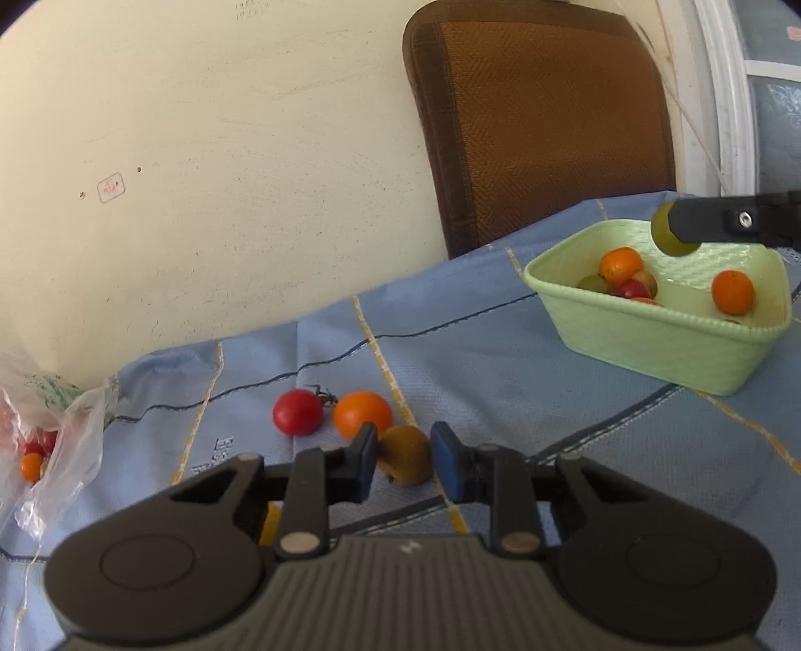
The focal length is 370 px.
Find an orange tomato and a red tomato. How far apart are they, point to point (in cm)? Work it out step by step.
Orange tomato: pixel (360, 407), depth ≈ 19.7 cm
Red tomato: pixel (299, 410), depth ≈ 21.5 cm
Gap across the image ≈ 4.0 cm
Depth gap = 21.5 − 19.7 = 1.8 cm
Straight-line distance = √(gap across the image² + depth gap²) = √(4.0² + 1.8²) = 4.4 cm
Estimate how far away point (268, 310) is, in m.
0.38
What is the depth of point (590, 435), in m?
0.17
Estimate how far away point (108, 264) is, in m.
0.30
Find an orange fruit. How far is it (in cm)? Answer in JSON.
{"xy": [727, 286], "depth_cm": 20.1}
